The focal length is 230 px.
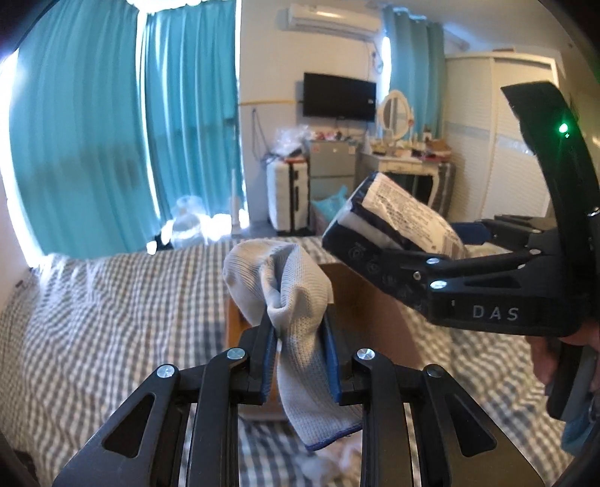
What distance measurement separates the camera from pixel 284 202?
5.938 ft

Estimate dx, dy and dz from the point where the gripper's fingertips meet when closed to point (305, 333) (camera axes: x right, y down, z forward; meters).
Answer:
(0.004, 0.001, -0.032)

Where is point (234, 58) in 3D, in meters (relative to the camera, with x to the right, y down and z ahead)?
(-0.564, -1.745, 1.482)

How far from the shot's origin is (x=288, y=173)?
167.7cm

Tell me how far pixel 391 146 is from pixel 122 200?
2.326 m

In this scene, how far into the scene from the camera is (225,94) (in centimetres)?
164.5

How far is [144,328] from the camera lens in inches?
13.40

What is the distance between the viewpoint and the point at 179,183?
192.3cm

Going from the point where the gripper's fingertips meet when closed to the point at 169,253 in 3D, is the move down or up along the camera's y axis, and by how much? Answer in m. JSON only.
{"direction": "up", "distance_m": 0.031}

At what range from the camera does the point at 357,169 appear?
2043mm

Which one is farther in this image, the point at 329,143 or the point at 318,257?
the point at 329,143

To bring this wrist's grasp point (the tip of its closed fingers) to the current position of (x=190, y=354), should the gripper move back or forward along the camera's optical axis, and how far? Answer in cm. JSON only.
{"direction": "forward", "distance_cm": 17.4}

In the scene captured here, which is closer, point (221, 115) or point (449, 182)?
point (221, 115)

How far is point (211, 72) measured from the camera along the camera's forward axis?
1481 mm

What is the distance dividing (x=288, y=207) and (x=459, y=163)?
1907 mm

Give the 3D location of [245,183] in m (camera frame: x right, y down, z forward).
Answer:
(-0.481, -0.636, 2.052)

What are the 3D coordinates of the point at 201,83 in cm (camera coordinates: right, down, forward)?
(-84.6, -148.2, 149.9)

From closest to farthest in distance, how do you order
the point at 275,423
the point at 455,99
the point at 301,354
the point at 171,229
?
the point at 301,354 → the point at 275,423 → the point at 171,229 → the point at 455,99

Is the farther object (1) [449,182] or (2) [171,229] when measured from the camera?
(1) [449,182]

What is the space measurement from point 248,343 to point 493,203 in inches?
99.37

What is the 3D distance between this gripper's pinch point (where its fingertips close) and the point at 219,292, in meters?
0.316

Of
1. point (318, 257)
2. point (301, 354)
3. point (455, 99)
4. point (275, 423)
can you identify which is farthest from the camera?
point (455, 99)

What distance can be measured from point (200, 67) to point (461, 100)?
2598 millimetres

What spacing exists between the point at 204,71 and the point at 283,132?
37.87 inches

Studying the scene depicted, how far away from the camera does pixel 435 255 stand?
0.346 feet

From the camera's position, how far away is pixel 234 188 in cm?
206.5

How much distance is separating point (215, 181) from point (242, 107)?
2.434 ft
